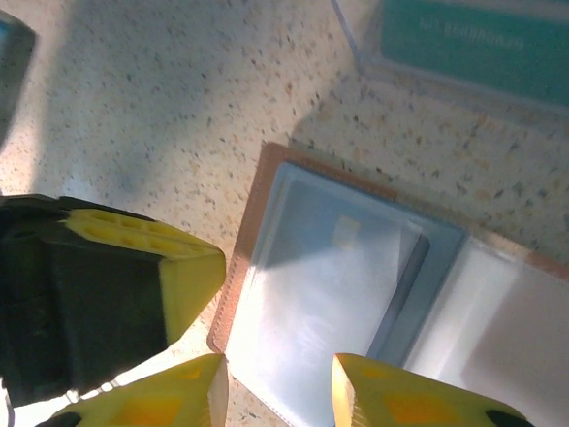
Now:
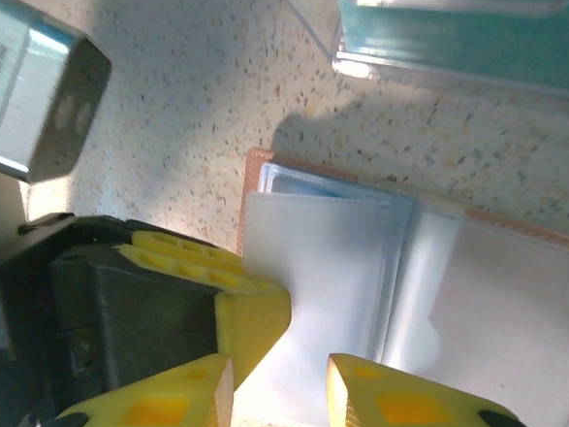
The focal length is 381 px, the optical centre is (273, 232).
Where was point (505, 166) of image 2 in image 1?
[550, 207]
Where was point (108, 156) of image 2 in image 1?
[82, 138]
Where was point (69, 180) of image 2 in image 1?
[35, 158]
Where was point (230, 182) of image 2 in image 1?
[222, 185]
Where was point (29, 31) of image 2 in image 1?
moved
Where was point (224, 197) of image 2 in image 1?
[213, 200]
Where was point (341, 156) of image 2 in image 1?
[357, 172]
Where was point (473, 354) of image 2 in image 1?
hidden
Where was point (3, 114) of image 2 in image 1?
out of view
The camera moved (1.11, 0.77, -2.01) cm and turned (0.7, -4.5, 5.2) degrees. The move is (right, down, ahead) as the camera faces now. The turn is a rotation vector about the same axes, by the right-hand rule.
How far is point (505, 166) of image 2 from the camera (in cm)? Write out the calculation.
Same point in image 1: (550, 207)
Lens distortion: small
With the camera's turn undone = (550, 207) rotated by (-0.7, 4.5, -5.2) degrees = (595, 182)
Parallax in x = 595 − 505 = 90 px
Pixels from centre = 595 − 273 = 322 px
Depth = (focal length × move right − pixels from centre × move ahead) ÷ parallax = (381 × 1.11 − 322 × (-2.01)) ÷ 90 = (422.91 − (-647.22)) ÷ 90 = 1070.13 ÷ 90 = 11.9 cm
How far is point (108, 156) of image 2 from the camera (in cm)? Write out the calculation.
Same point in image 1: (82, 138)
Lens distortion: small
With the camera's turn undone = (82, 138) rotated by (-0.7, 4.5, -5.2) degrees = (111, 162)
Parallax in y = 162 − 156 = 6 px, too small to triangulate
Depth ≈ 28.6 cm
